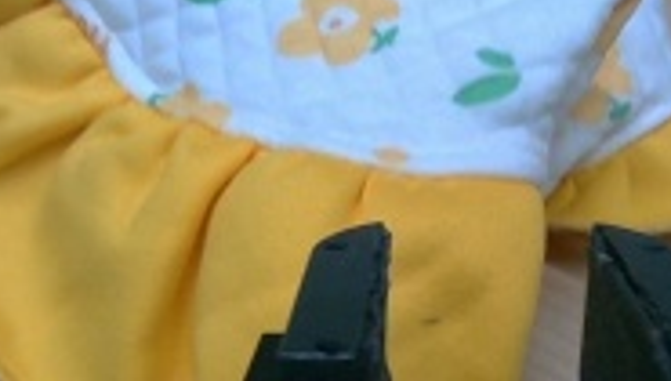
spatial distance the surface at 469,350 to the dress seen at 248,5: 10.8 cm
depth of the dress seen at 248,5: 20.0 cm
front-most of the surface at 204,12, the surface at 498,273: the surface at 498,273
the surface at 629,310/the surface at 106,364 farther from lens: the surface at 106,364
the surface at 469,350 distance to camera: 13.5 cm
